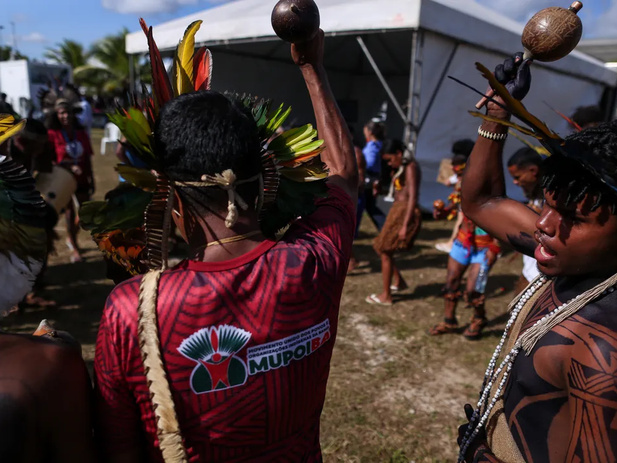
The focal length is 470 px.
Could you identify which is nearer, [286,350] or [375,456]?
[286,350]

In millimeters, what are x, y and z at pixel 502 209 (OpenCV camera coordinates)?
(752, -86, 1812)

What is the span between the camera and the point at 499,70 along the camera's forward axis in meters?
1.61

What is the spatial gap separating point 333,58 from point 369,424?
13.4m

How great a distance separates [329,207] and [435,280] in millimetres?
5079

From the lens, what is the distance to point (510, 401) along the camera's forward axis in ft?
4.73

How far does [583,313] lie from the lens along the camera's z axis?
1269 mm

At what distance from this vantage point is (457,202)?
5943 millimetres

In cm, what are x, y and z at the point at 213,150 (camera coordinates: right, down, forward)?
(-23, -20, 115)

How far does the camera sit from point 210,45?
376 inches

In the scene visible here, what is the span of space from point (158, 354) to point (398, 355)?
11.4ft

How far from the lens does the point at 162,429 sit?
1.17 m

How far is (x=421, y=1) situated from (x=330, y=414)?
621 centimetres

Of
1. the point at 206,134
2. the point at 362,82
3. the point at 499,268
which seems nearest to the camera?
the point at 206,134

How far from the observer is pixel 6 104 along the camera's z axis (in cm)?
559

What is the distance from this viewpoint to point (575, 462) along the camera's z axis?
1.20 meters

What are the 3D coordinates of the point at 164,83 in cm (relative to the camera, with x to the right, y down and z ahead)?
(-42, -42, 136)

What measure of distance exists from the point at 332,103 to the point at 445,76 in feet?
23.3

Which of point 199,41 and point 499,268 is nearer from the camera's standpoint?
point 499,268

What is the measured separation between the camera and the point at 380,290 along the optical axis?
5.80 metres

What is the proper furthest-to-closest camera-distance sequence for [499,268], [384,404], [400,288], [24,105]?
[24,105], [499,268], [400,288], [384,404]

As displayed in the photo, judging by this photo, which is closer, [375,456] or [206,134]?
[206,134]

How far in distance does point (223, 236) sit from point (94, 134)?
25.8 m
